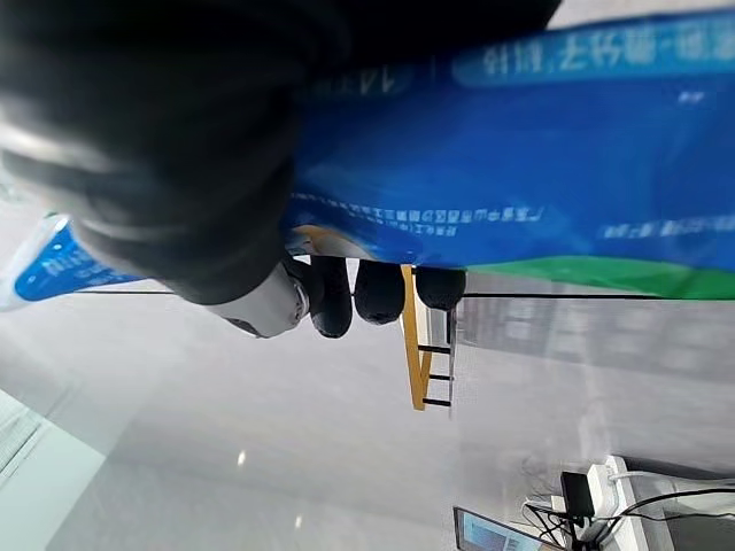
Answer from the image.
How much is the distance from pixel (49, 132) to pixel (629, 178)? In metres, please.
Answer:
0.098
How far back is pixel (621, 187) relative to pixel (49, 132), as seen by the camera? In metres, please.
Answer:
0.021
Along the viewing direction, how far away is pixel (632, 118)? In metres, please.
Answer:
0.064
distance from camera to pixel (51, 255)? In metres, please.
Answer:
0.099
What distance separates pixel (265, 250) from pixel (51, 255)? In metres, please.
Answer:
0.063
Quick one: depth of pixel (446, 146)? In metres, please.
Answer:
0.076
Calculate the distance from pixel (446, 146) to pixel (621, 187). In metres, please.
Answer:
0.035
